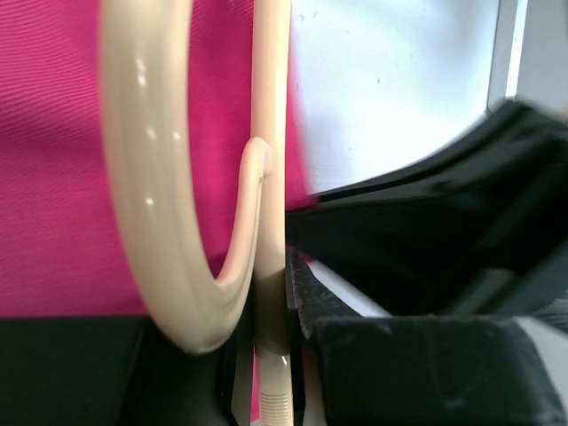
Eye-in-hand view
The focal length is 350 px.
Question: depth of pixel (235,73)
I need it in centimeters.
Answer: 15.1 cm

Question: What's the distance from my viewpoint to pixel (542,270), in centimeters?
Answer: 12.1 cm

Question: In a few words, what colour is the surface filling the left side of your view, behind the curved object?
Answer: Deep pink or magenta

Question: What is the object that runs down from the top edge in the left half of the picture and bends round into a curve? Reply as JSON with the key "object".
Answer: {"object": "plastic hook, like the hook of a clothes hanger"}

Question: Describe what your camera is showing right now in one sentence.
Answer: Black gripper fingers are around a cream-coloured, hook-shaped plastic piece seen close up, with pink material behind it and a pale surface at the upper right.

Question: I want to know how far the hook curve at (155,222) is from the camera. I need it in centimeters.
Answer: 5.4 cm

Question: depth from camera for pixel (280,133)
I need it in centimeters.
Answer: 11.5 cm

